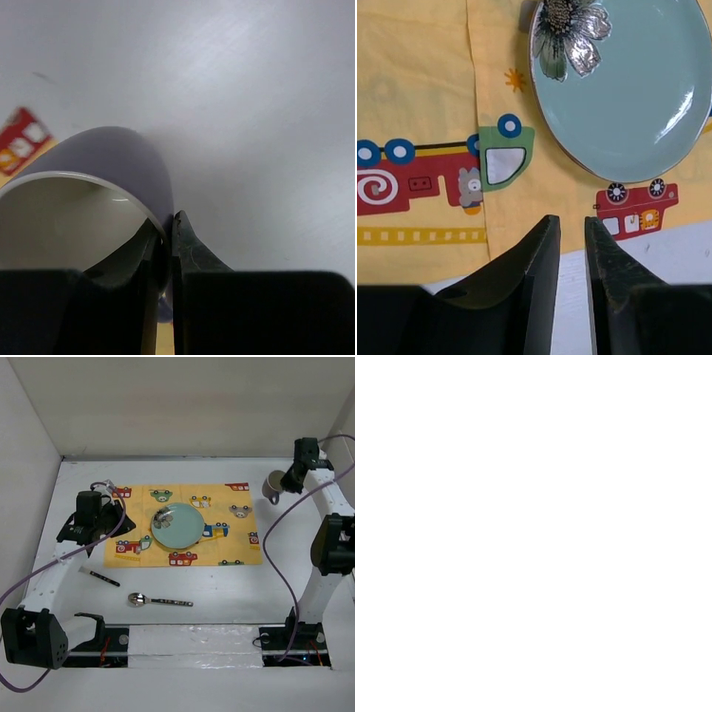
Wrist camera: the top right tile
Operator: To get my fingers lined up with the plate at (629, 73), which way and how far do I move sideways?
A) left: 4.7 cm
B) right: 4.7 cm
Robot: B)
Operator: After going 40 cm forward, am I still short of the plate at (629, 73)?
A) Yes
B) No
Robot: B)
